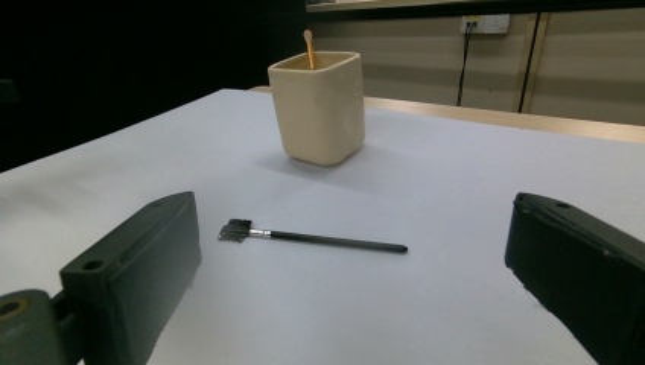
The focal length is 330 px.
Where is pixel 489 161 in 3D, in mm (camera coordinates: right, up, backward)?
(177, 20, -349)

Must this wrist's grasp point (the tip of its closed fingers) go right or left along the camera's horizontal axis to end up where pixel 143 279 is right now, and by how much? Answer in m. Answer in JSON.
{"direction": "left", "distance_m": 0.041}

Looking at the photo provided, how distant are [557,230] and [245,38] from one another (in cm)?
144.4

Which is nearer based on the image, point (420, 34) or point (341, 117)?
point (341, 117)

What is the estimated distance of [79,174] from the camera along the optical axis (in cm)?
44.8

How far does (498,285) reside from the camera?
8.63 inches

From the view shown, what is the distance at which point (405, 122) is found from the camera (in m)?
0.459

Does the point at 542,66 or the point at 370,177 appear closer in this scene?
the point at 370,177

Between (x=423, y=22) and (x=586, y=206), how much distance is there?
4.513ft

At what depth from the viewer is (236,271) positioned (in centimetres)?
25.9

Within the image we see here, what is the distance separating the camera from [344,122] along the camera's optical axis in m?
0.358

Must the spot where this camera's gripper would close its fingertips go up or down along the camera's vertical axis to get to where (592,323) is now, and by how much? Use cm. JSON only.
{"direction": "down", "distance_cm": 2.2}

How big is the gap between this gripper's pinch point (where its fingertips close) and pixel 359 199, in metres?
0.210

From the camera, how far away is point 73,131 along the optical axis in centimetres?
96.9

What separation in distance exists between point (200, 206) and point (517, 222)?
0.316m

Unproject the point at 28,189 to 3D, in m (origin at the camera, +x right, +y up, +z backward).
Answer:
(-0.380, -0.011, -0.424)

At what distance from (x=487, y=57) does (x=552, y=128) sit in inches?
43.01

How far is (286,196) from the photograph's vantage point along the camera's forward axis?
340mm

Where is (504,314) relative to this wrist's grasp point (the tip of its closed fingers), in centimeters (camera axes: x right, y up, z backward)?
(10.3, -7.5, -8.9)

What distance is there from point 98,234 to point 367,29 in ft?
5.097

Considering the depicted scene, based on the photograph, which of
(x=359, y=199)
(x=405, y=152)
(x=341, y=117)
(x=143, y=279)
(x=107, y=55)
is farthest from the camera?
(x=107, y=55)

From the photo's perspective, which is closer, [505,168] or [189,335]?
[189,335]

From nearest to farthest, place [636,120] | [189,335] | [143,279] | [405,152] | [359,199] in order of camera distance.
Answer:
[143,279], [189,335], [359,199], [405,152], [636,120]

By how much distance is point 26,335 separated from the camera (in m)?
0.046

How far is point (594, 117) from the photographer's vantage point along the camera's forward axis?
1.264m

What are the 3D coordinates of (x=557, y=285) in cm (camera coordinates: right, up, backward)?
(5.3, -2.3, -7.3)

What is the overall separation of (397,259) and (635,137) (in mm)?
362
